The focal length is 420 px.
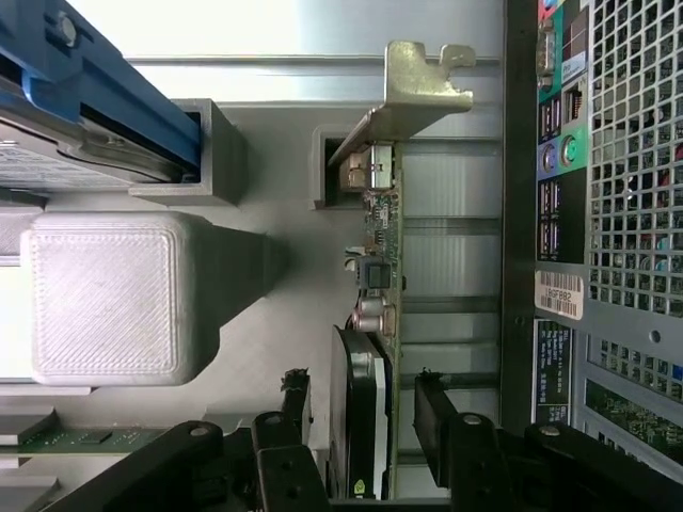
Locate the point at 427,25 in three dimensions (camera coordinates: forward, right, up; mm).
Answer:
(206, 43, 117)

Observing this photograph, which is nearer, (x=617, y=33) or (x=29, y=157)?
(x=29, y=157)

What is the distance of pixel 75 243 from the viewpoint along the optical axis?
0.214ft

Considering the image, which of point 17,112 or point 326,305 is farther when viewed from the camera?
point 326,305

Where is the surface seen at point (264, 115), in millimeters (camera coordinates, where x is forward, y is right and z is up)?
(205, -37, 71)

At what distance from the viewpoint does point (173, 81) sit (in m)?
0.21

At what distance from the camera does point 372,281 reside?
0.450ft

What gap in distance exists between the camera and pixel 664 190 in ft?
0.40

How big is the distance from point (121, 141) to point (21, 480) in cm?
19.8

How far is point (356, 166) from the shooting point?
0.14 metres

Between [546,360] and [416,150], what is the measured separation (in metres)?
0.12

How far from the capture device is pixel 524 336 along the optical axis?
0.20 m

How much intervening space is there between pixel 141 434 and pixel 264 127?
0.526 feet

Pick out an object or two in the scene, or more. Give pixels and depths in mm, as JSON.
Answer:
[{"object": "gpu", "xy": [380, 308], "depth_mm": 138}, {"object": "gray block", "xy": [100, 289], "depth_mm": 66}, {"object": "metal tabletop", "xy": [289, 27], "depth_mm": 206}]

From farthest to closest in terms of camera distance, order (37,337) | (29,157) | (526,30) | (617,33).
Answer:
(526,30) → (617,33) → (29,157) → (37,337)

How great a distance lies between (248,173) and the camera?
20.6cm

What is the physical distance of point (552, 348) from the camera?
0.20 metres

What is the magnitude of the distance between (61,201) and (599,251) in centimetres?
23.3
